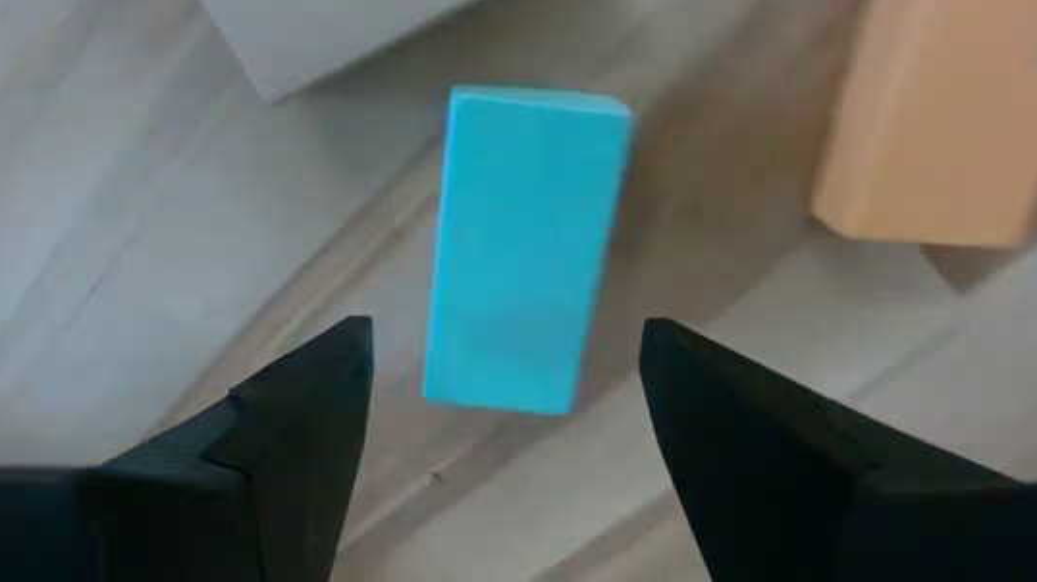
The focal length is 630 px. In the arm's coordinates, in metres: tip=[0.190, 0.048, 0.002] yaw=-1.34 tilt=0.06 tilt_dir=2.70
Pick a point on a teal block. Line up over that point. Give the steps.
Teal block: at (527, 249)
Going straight down, the gripper lands at: (519, 350)
Offset right in the image ~ 0.001 m
Offset up in the image ~ 0.020 m
Image right, in the arm's axes = (cos(yaw), sin(yaw)) = (cos(-1.34), sin(-1.34)) = (0.229, -0.973)
Image up, in the arm's axes = (-sin(yaw), cos(yaw)) = (0.973, 0.229)
Move = offset right * image right + offset up * image up = 0.001 * (0.229, -0.973) + 0.020 * (0.973, 0.229) = (0.020, 0.004) m
New position = tip + move = (0.190, 0.048) + (0.020, 0.004) = (0.210, 0.052) m
Distance to move = sqrt(0.020**2 + 0.004**2) = 0.02040 m
Already lined up (within 0.02 m)? 0.02040 >= 0.02, so no
